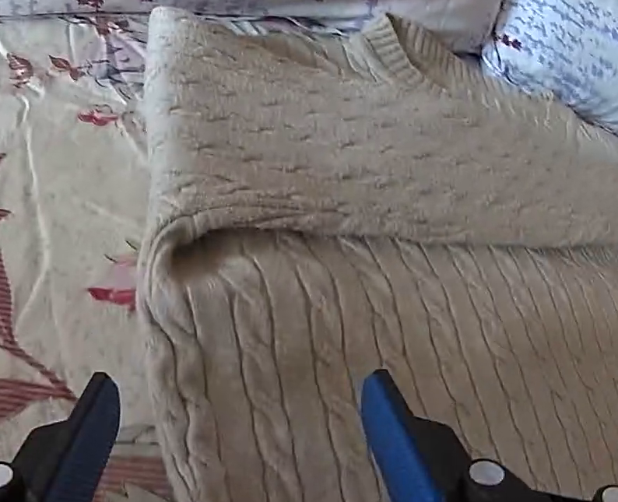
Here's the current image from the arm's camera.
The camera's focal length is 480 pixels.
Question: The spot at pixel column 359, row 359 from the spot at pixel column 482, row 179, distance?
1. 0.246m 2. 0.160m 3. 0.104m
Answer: 2. 0.160m

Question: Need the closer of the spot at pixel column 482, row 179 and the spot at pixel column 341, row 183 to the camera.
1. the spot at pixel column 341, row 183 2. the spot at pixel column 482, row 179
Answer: 1. the spot at pixel column 341, row 183

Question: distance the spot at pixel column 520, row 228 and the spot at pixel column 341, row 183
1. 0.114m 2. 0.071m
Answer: 1. 0.114m

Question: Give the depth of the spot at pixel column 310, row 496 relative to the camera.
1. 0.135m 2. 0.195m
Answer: 1. 0.135m

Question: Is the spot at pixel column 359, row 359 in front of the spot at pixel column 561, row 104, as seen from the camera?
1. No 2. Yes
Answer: 2. Yes

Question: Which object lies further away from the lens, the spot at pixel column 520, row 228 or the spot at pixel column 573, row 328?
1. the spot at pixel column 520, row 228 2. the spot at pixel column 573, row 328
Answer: 1. the spot at pixel column 520, row 228

